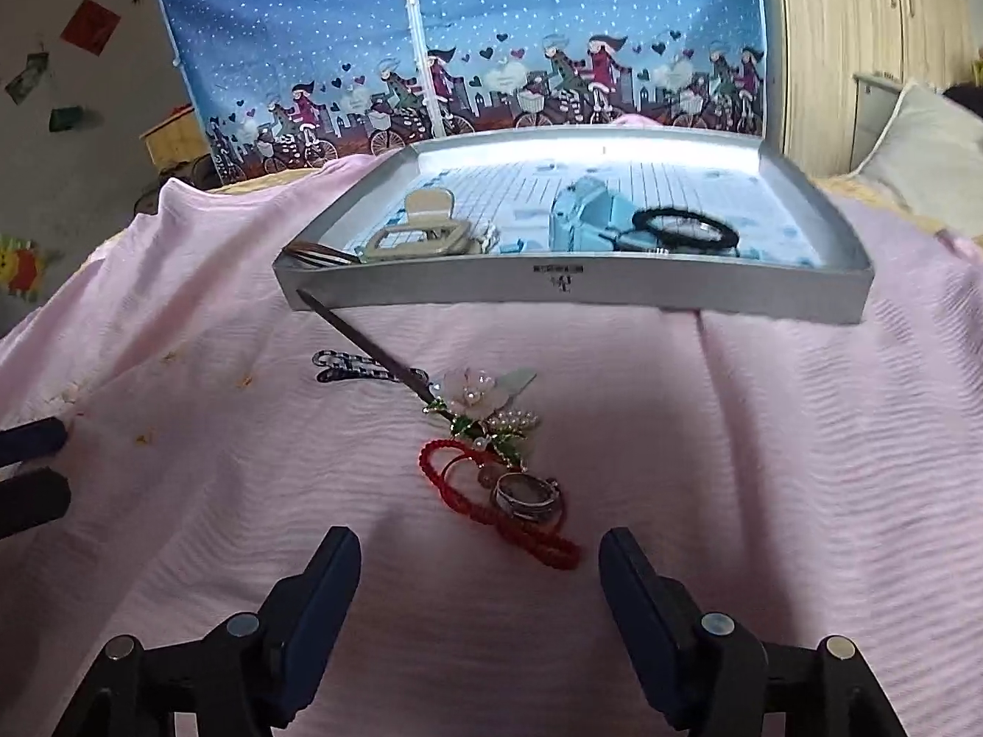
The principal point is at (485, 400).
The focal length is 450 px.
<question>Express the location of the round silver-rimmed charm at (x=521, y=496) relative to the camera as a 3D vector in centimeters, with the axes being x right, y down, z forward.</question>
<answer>1.4, 2.5, 14.7</answer>
